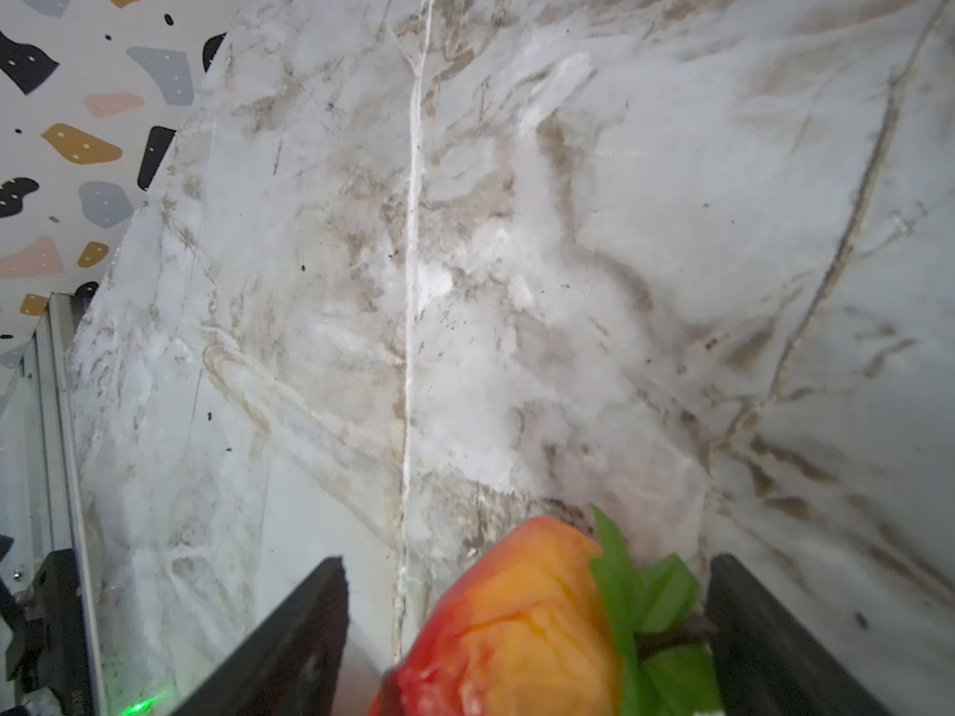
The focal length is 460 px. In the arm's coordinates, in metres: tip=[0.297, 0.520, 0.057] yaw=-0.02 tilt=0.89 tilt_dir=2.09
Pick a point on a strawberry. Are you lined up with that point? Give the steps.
Strawberry: pixel (522, 637)
Where the gripper would land if it went straight down: (523, 578)
Gap right in the image ~ 0.005 m
Gap up in the image ~ -0.007 m
Image right, in the arm's axes = (cos(yaw), sin(yaw)) = (cos(-0.02), sin(-0.02)) = (1.000, -0.020)
Image up, in the arm's axes = (-sin(yaw), cos(yaw)) = (0.020, 1.000)
Move = gap right * image right + gap up * image up = 0.005 * (1.000, -0.020) + (-0.007) * (0.020, 1.000) = (0.005, -0.007) m
New position = tip + move = (0.297, 0.520) + (0.005, -0.007) = (0.302, 0.513) m
Length of the move = sqrt(0.005**2 + (-0.007)**2) = 0.009 m
Lined up (within 0.02 m)? 0.009 < 0.02, so yes
